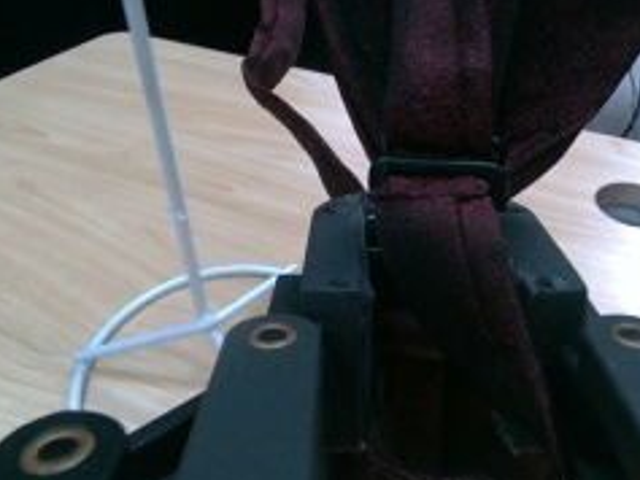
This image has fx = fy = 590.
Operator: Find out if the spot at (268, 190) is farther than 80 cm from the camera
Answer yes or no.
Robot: no
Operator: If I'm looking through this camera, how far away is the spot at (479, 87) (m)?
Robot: It's roughly 0.077 m from the lens.
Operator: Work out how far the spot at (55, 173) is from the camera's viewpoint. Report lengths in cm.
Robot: About 43.3 cm from the camera.
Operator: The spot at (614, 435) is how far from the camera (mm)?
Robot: About 60 mm from the camera.
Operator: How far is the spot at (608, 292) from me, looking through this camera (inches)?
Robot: 12.0 in, roughly.
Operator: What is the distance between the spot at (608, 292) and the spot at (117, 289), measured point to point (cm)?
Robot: Looks like 26.8 cm.
